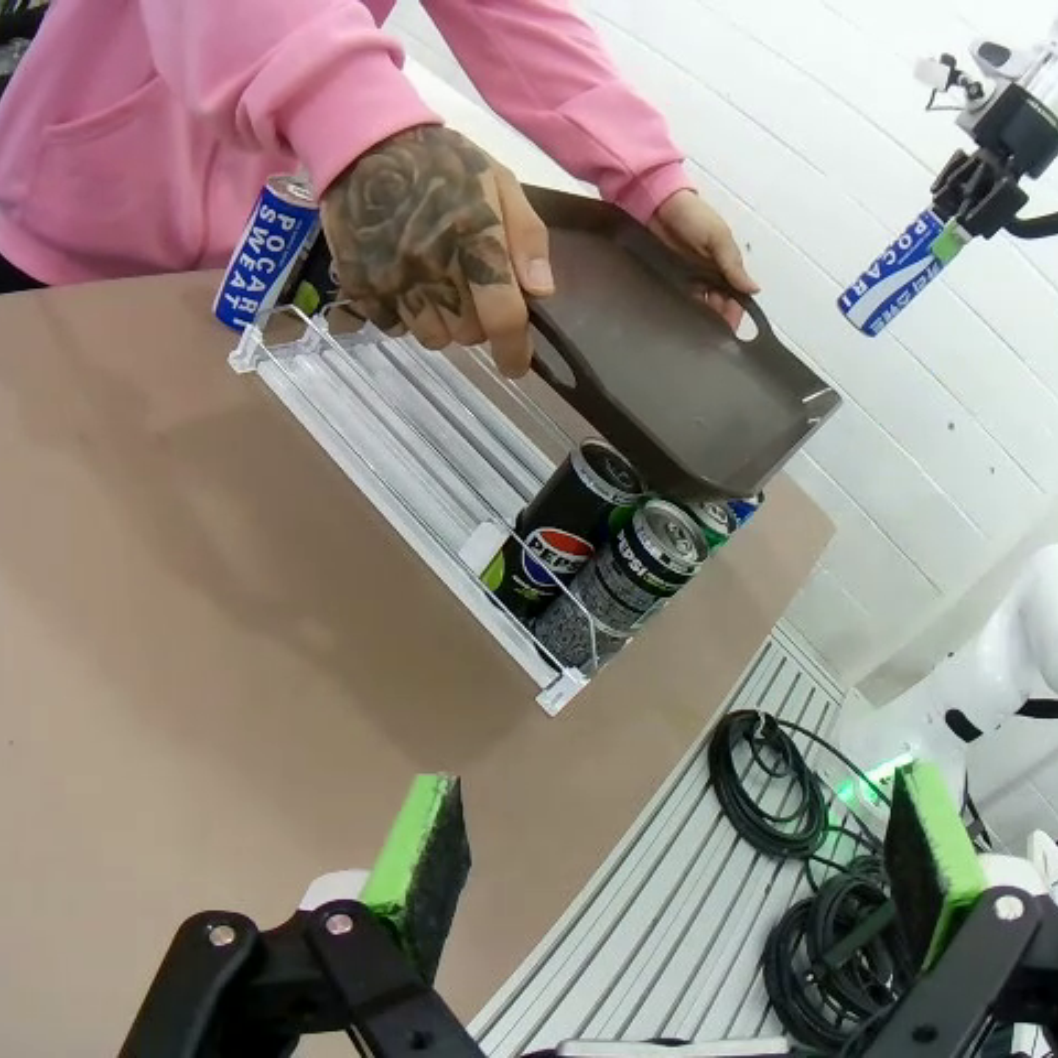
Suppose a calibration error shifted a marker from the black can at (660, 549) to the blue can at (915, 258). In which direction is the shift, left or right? right
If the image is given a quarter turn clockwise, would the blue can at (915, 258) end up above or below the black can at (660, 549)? below
